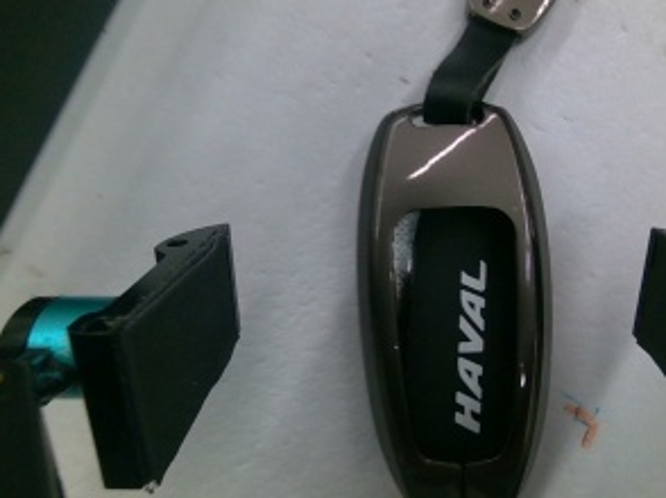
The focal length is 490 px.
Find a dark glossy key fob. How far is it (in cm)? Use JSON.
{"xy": [456, 277], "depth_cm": 10.9}
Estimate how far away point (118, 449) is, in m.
0.064
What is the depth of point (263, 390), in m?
0.115
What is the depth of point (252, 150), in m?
0.120
